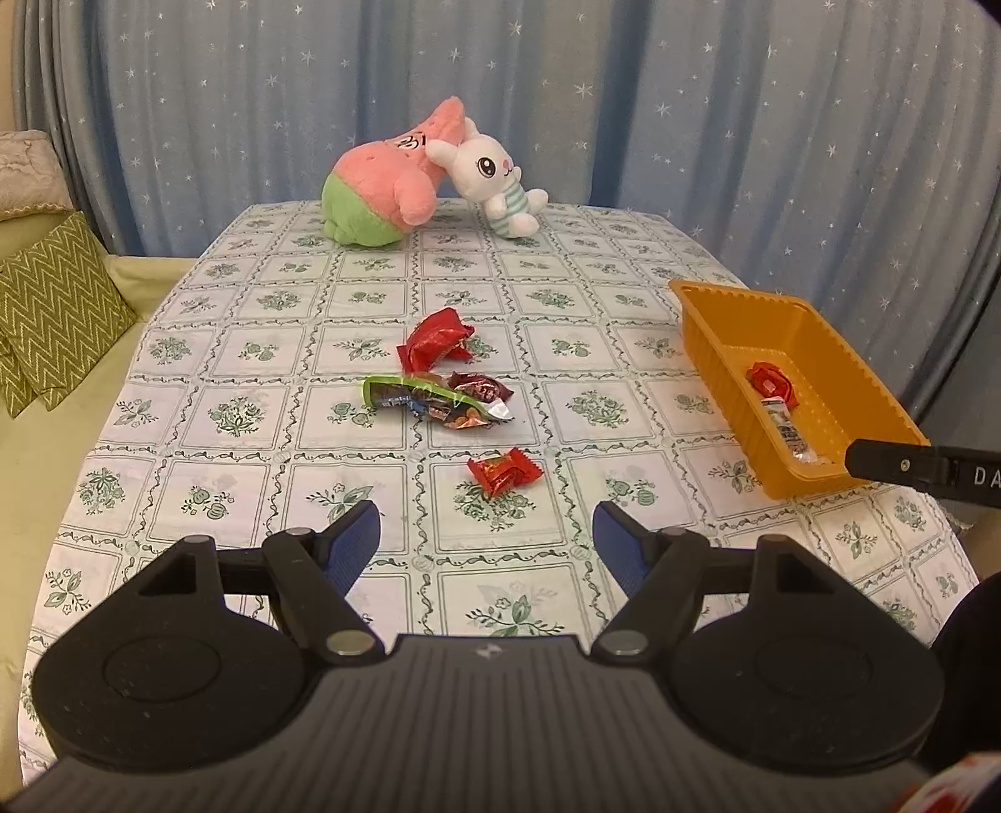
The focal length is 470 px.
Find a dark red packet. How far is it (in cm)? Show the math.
Pixel: (439, 337)
Edge pixels: (429, 315), (441, 359)
Size in the image = sqrt((441 - 429)**2 + (359 - 315)**2) = 46 px
Real size ~ 4.1 cm
Distance = focal length * real size / size in the image = 470 * 4.1 / 46 = 41.9 cm
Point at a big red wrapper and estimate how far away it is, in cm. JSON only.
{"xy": [766, 376], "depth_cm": 41.9}
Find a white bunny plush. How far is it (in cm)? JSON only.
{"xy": [481, 171], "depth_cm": 56.3}
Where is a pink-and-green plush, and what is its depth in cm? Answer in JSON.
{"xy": [380, 190], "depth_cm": 51.8}
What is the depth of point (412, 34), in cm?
67.1
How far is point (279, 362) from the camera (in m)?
0.398
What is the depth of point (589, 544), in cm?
29.0
